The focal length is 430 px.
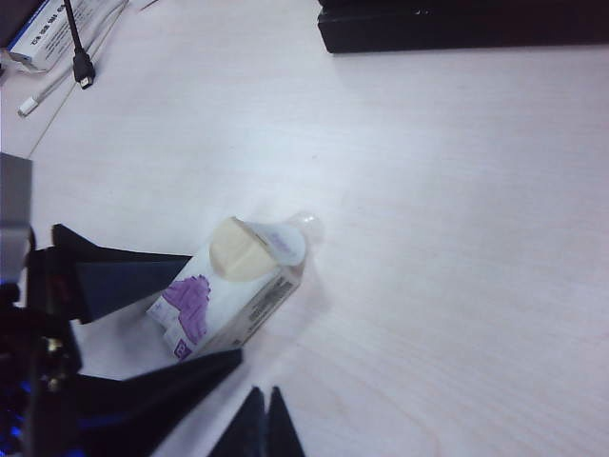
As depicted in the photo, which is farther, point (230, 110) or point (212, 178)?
point (230, 110)

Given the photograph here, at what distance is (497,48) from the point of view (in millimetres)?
250

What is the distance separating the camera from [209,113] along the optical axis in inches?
13.60

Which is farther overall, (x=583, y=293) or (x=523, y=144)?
(x=523, y=144)

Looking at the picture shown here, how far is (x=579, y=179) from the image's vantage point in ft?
0.66

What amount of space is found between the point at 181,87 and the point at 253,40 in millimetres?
76

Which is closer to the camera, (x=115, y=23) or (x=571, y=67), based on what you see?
(x=571, y=67)

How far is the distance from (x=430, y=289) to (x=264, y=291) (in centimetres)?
8.4

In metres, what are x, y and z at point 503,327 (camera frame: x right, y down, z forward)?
(0.083, 0.043, 0.187)

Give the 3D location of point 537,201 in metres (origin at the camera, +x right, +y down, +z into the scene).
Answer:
(0.106, -0.012, 0.204)

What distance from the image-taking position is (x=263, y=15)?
0.37 metres

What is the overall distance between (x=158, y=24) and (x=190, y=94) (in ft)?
0.45

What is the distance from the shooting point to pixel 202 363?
0.20 m

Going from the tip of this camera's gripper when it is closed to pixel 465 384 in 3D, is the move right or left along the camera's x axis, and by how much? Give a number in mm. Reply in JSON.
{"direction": "right", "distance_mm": 75}

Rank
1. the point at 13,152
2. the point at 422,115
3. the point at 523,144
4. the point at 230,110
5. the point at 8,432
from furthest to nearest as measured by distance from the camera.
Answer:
the point at 13,152 → the point at 230,110 → the point at 422,115 → the point at 523,144 → the point at 8,432

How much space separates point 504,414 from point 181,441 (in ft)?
0.53

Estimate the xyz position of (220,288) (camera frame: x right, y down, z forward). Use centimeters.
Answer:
(-4.7, 3.2, 22.8)

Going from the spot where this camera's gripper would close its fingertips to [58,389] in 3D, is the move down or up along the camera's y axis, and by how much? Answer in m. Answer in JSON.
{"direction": "down", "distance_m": 0.026}

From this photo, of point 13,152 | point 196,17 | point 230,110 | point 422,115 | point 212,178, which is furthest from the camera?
point 13,152

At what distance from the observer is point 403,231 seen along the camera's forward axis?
0.745 feet

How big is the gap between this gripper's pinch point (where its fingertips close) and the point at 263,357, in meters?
0.14

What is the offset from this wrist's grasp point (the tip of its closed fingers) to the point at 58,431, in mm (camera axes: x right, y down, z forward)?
(-81, 36, 59)

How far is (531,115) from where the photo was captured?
0.733 ft

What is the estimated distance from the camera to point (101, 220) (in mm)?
348

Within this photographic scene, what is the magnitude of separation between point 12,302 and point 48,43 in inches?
18.61

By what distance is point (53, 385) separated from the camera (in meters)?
0.17

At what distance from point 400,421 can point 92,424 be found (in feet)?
0.41
